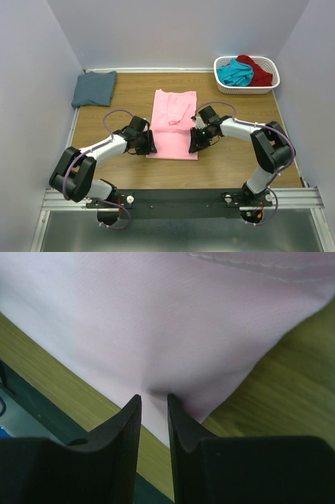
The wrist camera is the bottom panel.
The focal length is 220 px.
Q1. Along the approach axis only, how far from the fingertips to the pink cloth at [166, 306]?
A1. 0.4 in from the fingertips.

